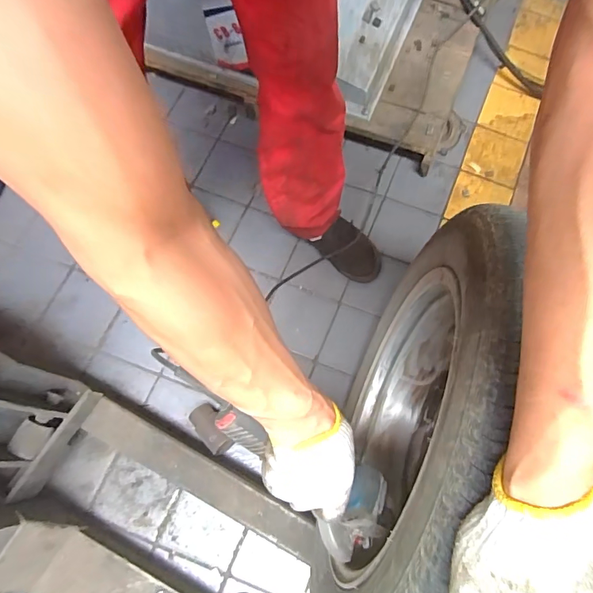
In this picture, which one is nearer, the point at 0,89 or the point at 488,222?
the point at 0,89

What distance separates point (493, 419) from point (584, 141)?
18.5cm

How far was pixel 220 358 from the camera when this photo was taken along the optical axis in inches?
12.20

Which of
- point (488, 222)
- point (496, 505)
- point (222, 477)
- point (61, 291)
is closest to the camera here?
point (496, 505)

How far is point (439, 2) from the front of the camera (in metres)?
1.221

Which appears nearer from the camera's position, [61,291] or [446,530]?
[446,530]

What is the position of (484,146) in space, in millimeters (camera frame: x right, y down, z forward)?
(517, -400, 1149)

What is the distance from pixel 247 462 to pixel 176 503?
0.160 meters

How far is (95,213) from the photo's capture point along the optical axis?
235 millimetres

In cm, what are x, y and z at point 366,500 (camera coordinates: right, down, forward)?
(8.5, 24.4, 46.9)

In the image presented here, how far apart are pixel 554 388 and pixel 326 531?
0.418 metres

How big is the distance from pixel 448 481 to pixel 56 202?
297mm

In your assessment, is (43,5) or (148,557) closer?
(43,5)

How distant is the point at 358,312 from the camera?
3.206 feet

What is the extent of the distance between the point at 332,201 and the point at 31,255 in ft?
2.383

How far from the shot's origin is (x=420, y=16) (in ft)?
3.976

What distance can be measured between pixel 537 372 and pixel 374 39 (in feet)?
3.617

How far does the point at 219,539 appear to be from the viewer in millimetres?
812

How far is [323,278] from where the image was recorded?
102.6cm

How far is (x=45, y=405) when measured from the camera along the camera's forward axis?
77.9 cm

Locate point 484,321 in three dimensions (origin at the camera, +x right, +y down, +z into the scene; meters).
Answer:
(0.155, 0.022, 0.329)

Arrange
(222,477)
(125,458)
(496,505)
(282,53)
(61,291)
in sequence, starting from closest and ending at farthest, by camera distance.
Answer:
(496,505) → (282,53) → (222,477) → (125,458) → (61,291)

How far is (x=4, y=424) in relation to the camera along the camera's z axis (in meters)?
0.756
